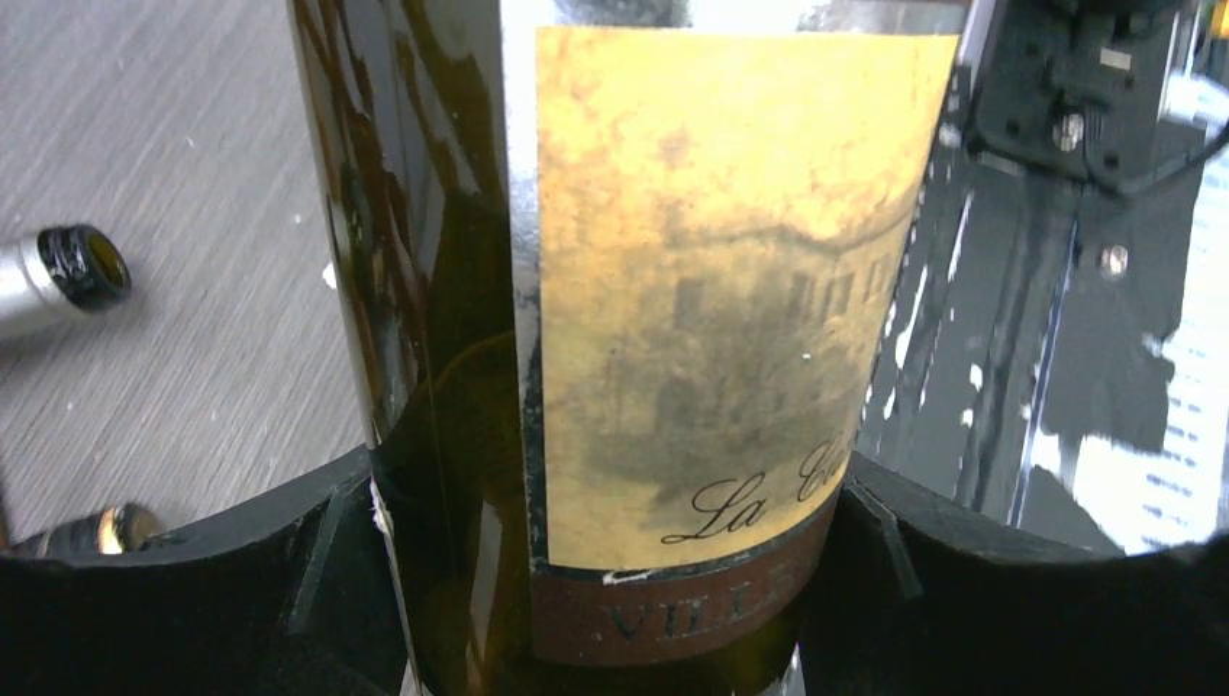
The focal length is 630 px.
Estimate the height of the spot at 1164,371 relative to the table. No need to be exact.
0 inches.

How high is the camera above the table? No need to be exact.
9 inches.

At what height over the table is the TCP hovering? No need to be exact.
3 inches.

